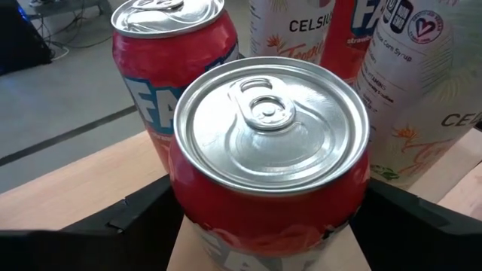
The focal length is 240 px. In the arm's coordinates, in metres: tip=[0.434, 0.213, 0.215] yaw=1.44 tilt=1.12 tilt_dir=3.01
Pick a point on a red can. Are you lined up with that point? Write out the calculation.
Red can: pixel (267, 165)
Where the gripper would land if lowered vertically: (265, 180)
Error right in the picture ≈ -0.004 m
Error up in the picture ≈ -0.024 m (as if seen from straight overhead; perspective puts the point's pixel above the landing spot)
Picture right, in the arm's axes = (cos(yaw), sin(yaw)) = (cos(1.44), sin(1.44)) = (0.130, 0.991)
Picture up, in the arm's axes = (-sin(yaw), cos(yaw)) = (-0.991, 0.130)
Move = error right * picture right + error up * picture up = -0.004 * (0.130, 0.991) + (-0.024) * (-0.991, 0.130) = (0.023, -0.007) m
Goal = tip + move = (0.434, 0.213) + (0.023, -0.007) = (0.457, 0.206) m
Length of the move = sqrt(0.023^2 + (-0.007)^2) = 0.024 m
Lined up (within 0.02 m)? 0.024 >= 0.02, so no
